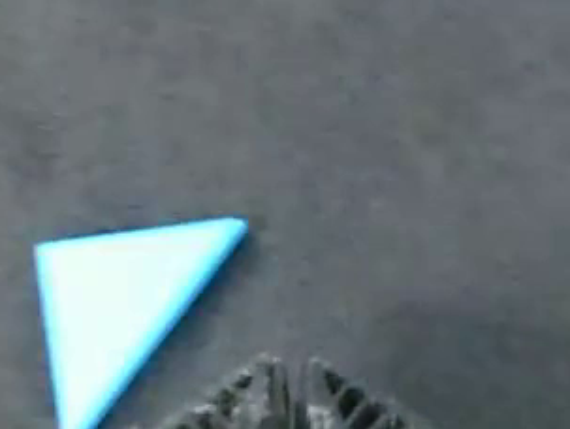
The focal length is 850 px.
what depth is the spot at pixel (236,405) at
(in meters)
0.11 meters
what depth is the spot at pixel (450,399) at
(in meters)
0.15 meters
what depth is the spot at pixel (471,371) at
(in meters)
0.15 meters
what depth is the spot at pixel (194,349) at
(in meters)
0.15 meters
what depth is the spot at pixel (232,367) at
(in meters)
0.15 meters
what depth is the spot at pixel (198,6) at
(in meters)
0.17 meters
